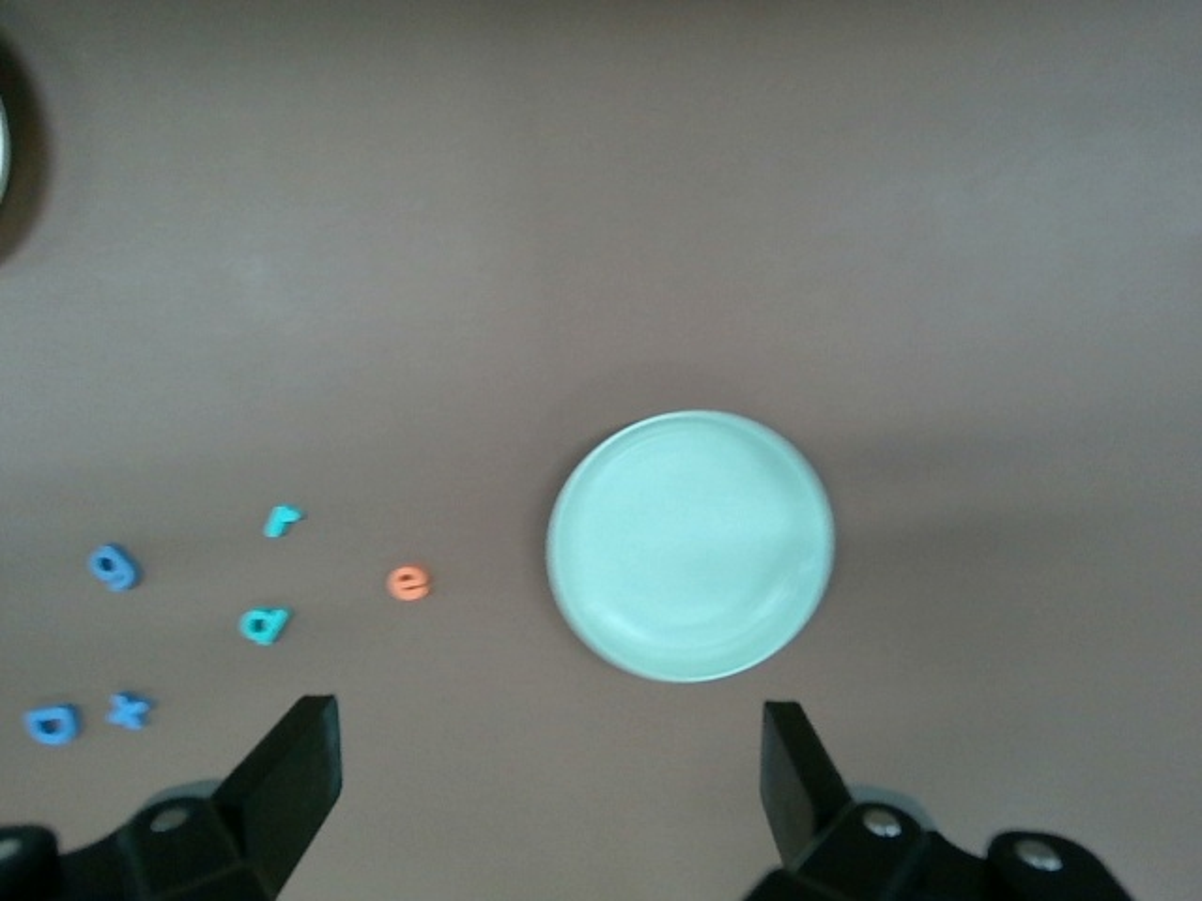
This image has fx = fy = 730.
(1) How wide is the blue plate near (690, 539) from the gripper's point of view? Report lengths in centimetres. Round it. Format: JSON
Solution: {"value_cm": 20}
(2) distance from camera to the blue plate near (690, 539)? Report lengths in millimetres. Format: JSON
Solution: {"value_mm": 534}
